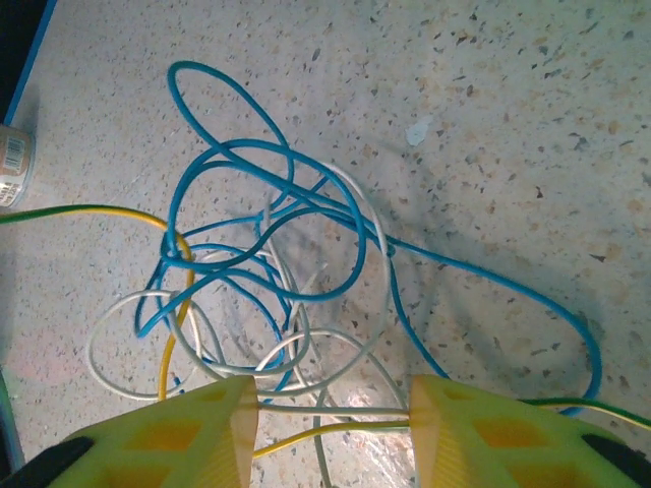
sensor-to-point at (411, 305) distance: 120 millimetres
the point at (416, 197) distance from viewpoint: 125 millimetres
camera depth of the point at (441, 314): 114 millimetres
